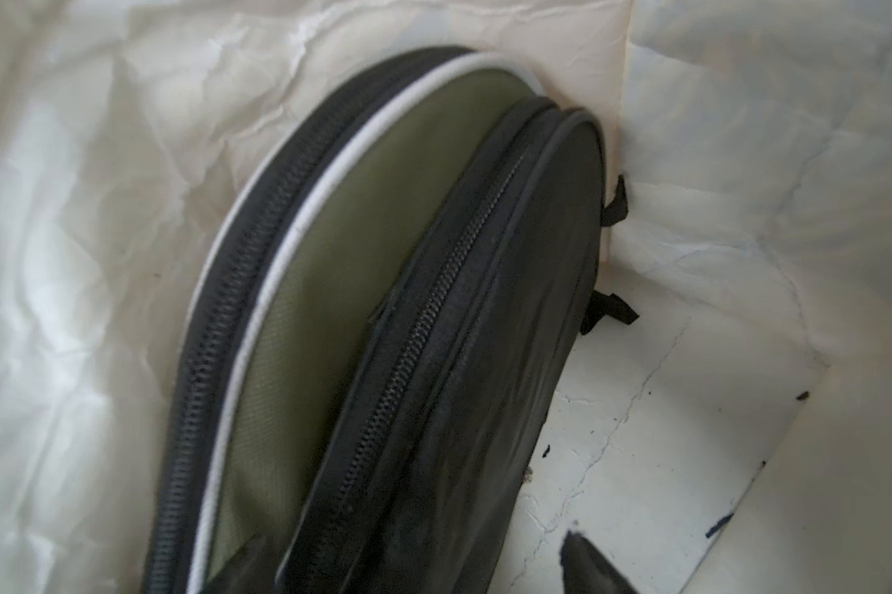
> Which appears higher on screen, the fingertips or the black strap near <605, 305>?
the black strap near <605, 305>
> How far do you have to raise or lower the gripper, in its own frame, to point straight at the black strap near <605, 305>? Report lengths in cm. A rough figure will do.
down: 2 centimeters
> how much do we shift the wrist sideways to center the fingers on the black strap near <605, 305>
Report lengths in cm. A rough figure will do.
right: 12 centimeters
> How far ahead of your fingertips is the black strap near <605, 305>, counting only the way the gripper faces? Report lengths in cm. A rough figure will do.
17 centimeters
